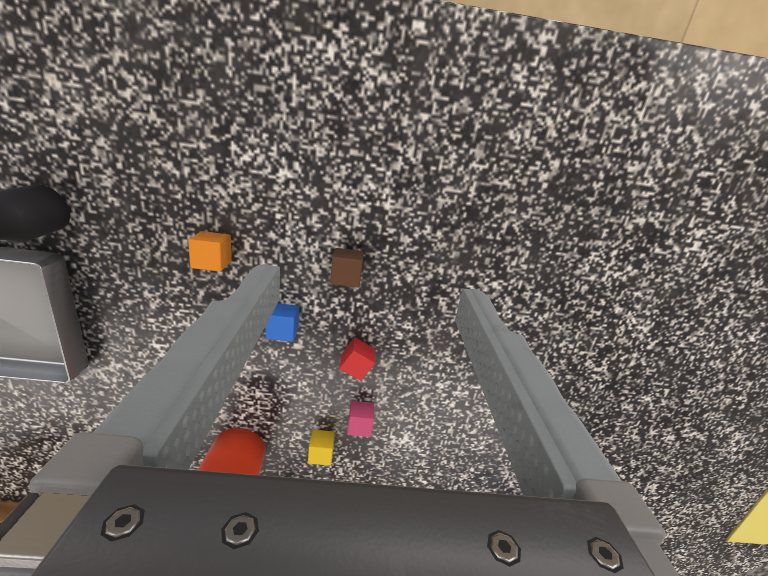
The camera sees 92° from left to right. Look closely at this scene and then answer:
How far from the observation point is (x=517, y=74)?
0.357 m

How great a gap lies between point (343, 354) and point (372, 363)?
0.044m

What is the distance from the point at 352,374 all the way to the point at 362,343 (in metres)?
0.041

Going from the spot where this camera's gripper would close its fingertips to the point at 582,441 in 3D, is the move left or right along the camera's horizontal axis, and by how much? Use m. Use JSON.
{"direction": "right", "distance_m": 0.053}

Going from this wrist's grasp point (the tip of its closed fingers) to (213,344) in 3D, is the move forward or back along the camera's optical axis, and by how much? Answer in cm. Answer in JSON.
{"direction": "back", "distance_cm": 6.5}

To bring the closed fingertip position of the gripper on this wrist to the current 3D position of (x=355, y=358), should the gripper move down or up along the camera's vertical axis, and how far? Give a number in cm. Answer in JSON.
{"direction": "down", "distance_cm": 8.3}

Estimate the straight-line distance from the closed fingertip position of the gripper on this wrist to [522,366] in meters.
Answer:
0.076

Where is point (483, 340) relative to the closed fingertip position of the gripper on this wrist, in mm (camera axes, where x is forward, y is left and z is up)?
(-35, -42, -16)

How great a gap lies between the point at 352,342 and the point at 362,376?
44 mm

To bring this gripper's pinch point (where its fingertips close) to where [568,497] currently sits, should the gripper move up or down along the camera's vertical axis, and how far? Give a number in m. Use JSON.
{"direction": "down", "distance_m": 0.041}

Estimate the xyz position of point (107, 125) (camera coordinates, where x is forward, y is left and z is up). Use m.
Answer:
(0.369, 0.275, 0.162)

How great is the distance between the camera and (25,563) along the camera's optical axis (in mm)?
52

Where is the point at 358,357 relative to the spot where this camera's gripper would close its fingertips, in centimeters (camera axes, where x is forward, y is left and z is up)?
(28.1, 2.5, -8.1)

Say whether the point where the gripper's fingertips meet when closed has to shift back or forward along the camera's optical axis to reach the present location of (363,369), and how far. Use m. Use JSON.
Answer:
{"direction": "forward", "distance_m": 0.289}

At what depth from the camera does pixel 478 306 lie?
0.151 metres

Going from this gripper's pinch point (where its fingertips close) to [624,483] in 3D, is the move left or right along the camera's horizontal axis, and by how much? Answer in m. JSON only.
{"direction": "right", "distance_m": 0.056}

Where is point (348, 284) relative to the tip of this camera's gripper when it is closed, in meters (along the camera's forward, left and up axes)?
(0.241, 0.033, 0.007)

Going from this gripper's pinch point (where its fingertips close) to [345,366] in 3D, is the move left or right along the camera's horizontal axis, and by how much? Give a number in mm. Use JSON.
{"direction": "left", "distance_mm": 41}

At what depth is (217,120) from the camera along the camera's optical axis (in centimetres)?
36.9

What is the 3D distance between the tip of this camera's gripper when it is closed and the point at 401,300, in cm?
28.9
